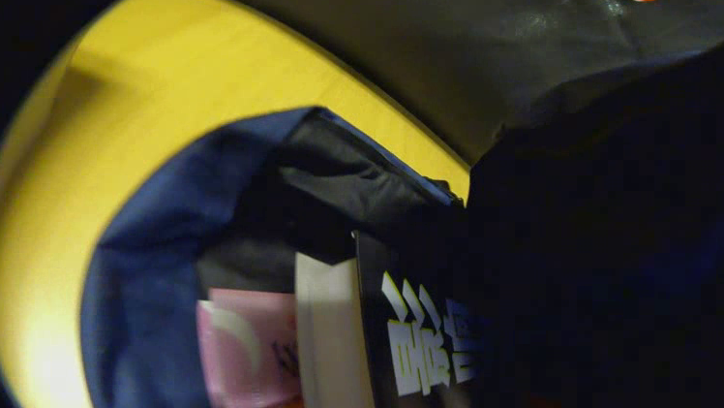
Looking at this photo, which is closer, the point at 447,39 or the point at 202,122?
the point at 202,122

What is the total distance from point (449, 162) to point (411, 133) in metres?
0.094

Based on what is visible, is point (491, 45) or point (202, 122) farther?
point (491, 45)

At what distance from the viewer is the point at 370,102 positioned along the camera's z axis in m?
0.390

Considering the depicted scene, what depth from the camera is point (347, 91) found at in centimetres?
36.8

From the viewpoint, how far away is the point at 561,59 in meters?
0.279

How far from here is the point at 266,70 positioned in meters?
0.290

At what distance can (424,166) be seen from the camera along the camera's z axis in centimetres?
42.6

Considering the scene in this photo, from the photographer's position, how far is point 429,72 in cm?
36.7

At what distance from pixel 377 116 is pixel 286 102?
135 millimetres

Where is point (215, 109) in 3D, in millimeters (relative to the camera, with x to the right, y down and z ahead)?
(-129, -97, 235)

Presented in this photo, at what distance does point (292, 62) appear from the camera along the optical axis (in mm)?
321

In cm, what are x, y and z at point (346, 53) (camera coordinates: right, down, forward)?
(-3.5, -22.9, 37.3)

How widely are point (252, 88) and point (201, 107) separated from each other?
60mm

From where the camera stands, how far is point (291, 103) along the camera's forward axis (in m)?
0.297

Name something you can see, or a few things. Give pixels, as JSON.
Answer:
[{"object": "blue fabric schoolbag", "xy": [137, 318]}]

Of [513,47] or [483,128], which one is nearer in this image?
[513,47]

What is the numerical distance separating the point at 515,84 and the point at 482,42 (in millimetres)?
81
